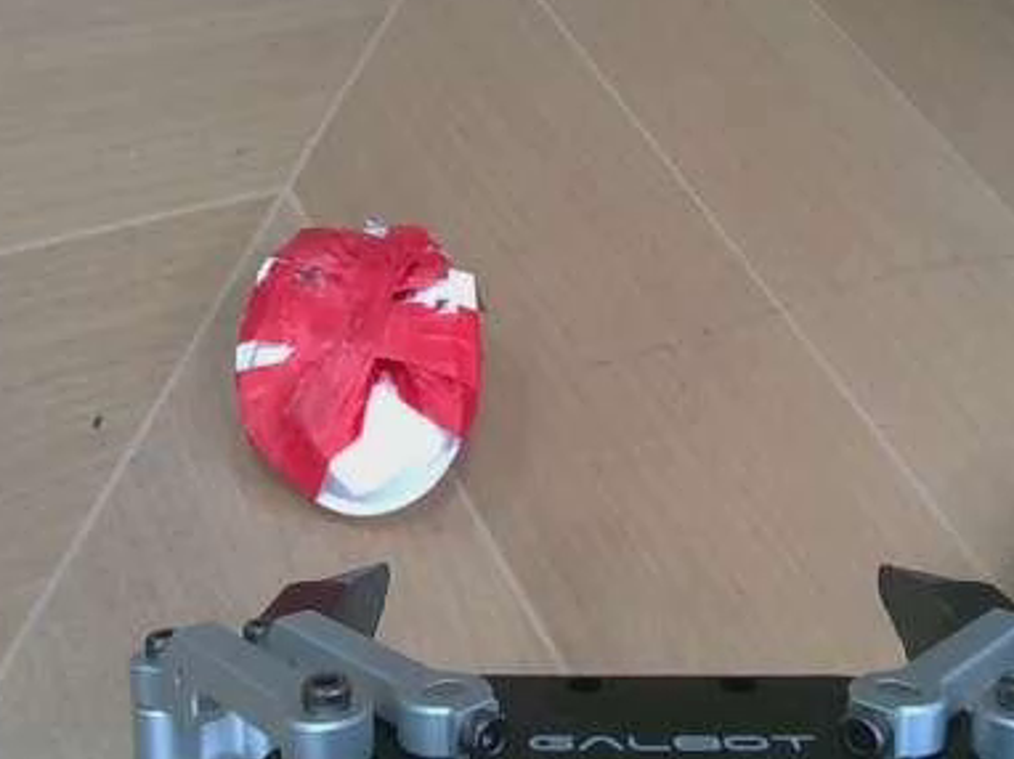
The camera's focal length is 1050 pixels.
the red wrapper est. width	2.5 inches
